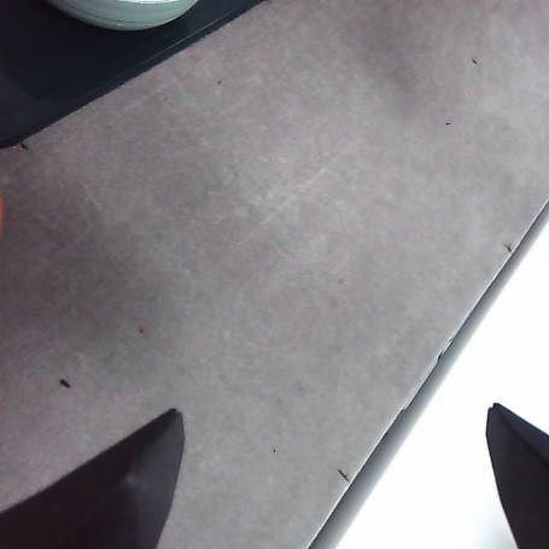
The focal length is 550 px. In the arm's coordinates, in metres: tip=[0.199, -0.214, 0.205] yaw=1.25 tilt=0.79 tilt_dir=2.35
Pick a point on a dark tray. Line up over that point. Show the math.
Dark tray: pixel (23, 63)
Where the gripper would land: (189, 455)
Offset right in the image ≈ -0.105 m
Offset up in the image ≈ 0.195 m
Image right, in the arm's axes = (cos(yaw), sin(yaw)) = (cos(1.25), sin(1.25)) = (0.315, 0.949)
Image up, in the arm's axes = (-sin(yaw), cos(yaw)) = (-0.949, 0.315)
Move = offset right × image right + offset up × image up = -0.105 × (0.315, 0.949) + 0.195 × (-0.949, 0.315) = (-0.218, -0.038) m
Goal = tip + move = (0.199, -0.214) + (-0.218, -0.038) = (-0.019, -0.252) m
Length of the move = √((-0.218)² + (-0.038)²) = 0.221 m
Lined up to begin with (within 0.02 m)? 0.221 ≥ 0.02, so no
